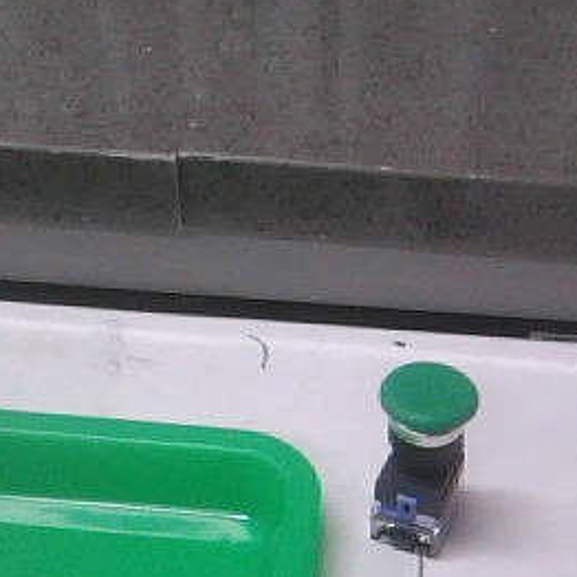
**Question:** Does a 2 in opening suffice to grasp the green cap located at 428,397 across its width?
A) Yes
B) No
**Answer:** A) Yes

